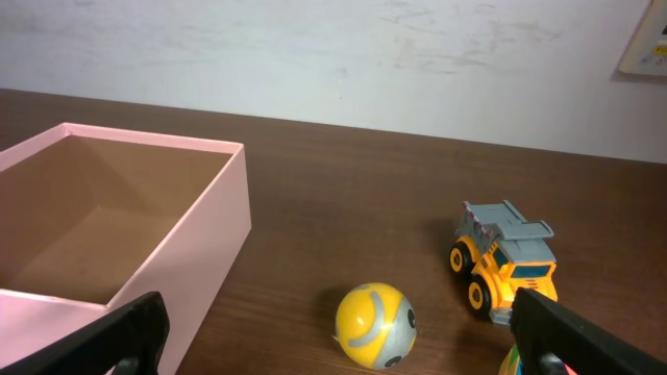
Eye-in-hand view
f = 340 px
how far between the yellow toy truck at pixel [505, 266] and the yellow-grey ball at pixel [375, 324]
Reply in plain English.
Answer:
Just about 11.8 cm.
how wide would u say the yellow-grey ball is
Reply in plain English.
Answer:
roughly 5.6 cm
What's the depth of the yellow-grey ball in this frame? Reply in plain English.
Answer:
That's 22.1 cm.
